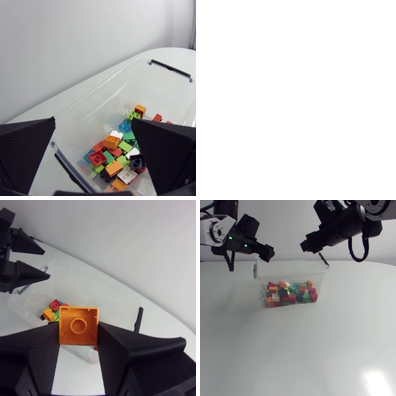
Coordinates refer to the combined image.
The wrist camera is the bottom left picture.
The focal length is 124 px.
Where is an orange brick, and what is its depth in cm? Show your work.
Pixel: (78, 325)
Edges: (77, 345), (79, 306)
Apparent size = sqrt((79 - 77)^2 + (345 - 306)^2) = 39 px
Real size ≈ 3.4 cm
Distance from the camera = focal length * real size / apparent size = 124 * 3.4 / 39 = 10.8 cm
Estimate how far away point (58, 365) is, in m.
0.314
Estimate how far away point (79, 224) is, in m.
0.567
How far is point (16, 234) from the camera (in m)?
0.212
